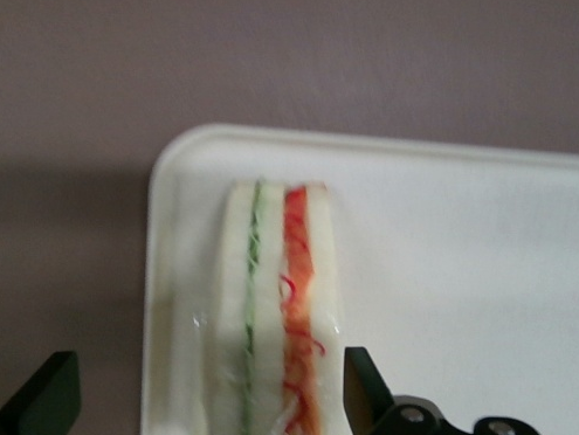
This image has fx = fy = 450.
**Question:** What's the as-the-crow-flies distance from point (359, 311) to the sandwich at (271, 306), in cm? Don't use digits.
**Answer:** nine centimetres

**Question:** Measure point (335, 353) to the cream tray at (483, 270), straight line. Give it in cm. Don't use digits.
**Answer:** twelve centimetres

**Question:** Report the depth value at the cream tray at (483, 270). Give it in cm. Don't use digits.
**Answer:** twenty-six centimetres

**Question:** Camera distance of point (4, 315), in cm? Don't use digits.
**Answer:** twenty-three centimetres

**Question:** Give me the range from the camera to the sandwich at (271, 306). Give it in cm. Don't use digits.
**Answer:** eighteen centimetres

